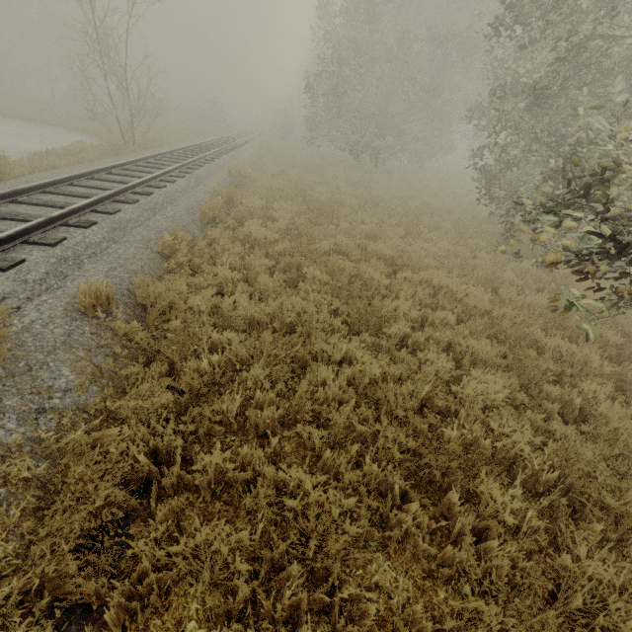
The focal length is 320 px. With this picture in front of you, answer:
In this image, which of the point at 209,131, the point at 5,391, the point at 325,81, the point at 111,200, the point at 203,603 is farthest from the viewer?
the point at 209,131

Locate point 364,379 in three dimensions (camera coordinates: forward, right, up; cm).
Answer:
(407, 63, -82)

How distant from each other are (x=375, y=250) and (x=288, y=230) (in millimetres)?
3011

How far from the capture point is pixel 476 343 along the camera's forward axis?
4.98 metres

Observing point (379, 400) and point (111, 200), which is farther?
point (111, 200)

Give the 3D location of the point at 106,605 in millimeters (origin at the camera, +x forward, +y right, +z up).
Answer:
(2199, -1460, -2017)

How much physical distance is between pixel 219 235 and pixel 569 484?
7235mm

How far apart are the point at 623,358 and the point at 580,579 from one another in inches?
199

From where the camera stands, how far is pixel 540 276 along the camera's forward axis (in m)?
8.18

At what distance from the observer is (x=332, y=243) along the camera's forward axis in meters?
7.91

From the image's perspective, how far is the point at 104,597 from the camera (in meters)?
2.15

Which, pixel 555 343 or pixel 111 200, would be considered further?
pixel 111 200

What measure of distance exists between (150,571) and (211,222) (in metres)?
7.88

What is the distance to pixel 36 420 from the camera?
2875mm

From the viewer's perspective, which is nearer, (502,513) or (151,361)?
(502,513)

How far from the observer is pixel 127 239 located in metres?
6.24

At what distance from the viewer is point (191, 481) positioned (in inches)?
115

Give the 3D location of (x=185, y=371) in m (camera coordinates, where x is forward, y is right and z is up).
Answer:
(3.88, -1.61, -0.69)

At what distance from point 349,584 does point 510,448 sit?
7.52 ft

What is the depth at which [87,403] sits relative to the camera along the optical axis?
3.26 meters

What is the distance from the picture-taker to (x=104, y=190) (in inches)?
329

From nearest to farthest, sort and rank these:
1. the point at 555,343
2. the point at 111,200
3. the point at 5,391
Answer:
1. the point at 5,391
2. the point at 555,343
3. the point at 111,200
